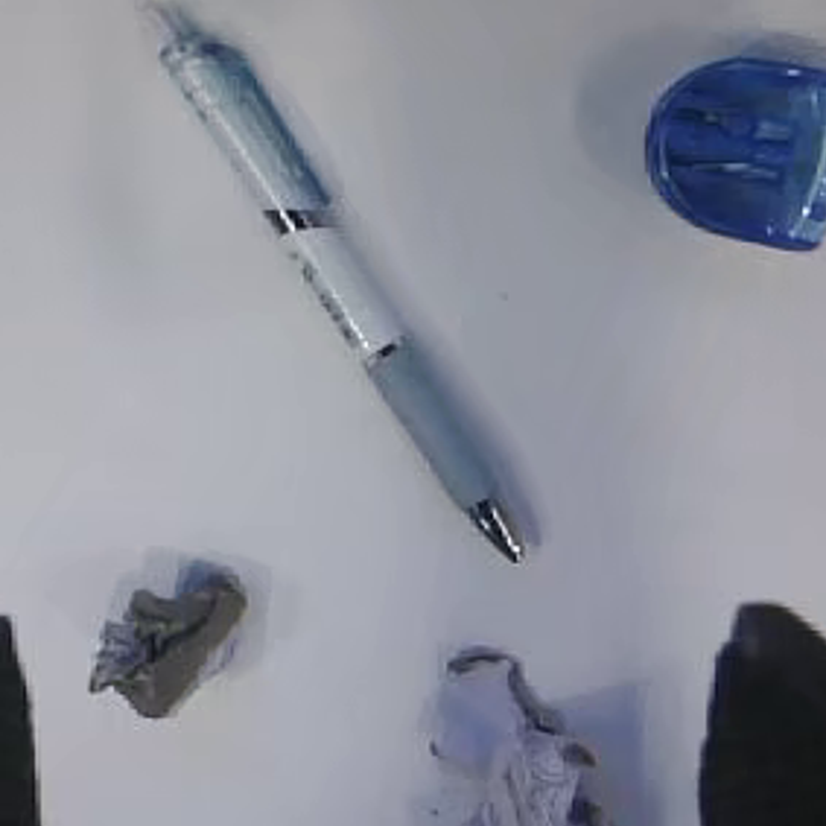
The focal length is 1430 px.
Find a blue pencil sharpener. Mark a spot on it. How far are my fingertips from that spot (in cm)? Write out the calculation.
Where the fingertips would meet: pixel (359, 650), depth ≈ 12.1 cm
Blue pencil sharpener: pixel (754, 135), depth ≈ 28.7 cm
Forward = object depth − fingertip depth = 28.7 − 12.1 = 16.6 cm
Right of the fingertips ≈ 7.8 cm
Down from the fingertips ≈ -6.8 cm
Straight-line distance = √(forward² + right² + down²) = √(16.6² + 7.8² + (-6.8)²) = 19.6 cm
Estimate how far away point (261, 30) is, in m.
0.32
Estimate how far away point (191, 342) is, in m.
0.34
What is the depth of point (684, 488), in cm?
31.3
